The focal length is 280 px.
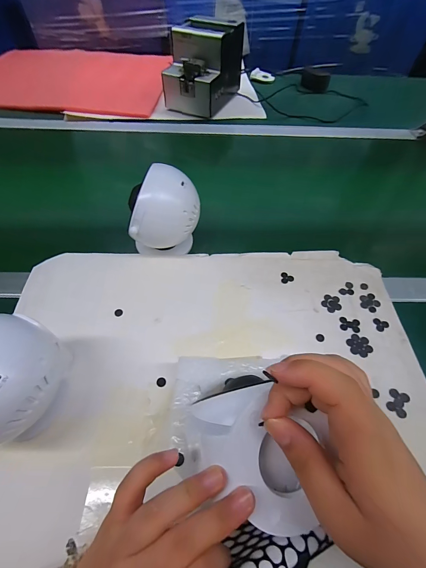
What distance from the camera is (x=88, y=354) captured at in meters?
0.334

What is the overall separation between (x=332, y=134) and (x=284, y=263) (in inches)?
19.38

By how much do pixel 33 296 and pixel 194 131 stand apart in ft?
1.845

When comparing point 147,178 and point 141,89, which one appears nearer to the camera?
point 147,178

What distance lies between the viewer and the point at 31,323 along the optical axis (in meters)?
0.257

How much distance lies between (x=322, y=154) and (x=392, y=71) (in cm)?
31.2

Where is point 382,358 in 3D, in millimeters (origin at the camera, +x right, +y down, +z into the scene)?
(204, 90, 341)

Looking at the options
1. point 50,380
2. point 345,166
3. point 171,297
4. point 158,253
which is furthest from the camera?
point 345,166

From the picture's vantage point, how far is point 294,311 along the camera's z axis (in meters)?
0.378

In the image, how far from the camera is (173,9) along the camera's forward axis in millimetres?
836

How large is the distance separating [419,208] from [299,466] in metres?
0.962

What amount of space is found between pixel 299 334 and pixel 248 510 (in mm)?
231

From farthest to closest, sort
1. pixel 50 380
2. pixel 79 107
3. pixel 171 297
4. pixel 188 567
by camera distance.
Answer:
pixel 79 107, pixel 171 297, pixel 50 380, pixel 188 567

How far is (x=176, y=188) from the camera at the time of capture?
0.347 m

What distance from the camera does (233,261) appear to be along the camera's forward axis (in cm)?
41.7

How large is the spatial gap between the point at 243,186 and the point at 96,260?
86.6cm

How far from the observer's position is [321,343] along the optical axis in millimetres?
352

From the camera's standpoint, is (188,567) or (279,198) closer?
(188,567)

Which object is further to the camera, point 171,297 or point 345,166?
point 345,166

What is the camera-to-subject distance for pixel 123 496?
17.6 cm

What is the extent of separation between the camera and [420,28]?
33.59 inches

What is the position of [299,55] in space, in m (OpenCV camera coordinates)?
(0.283, -0.749, 0.931)

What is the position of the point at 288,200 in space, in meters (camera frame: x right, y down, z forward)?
(0.309, -0.342, 1.168)
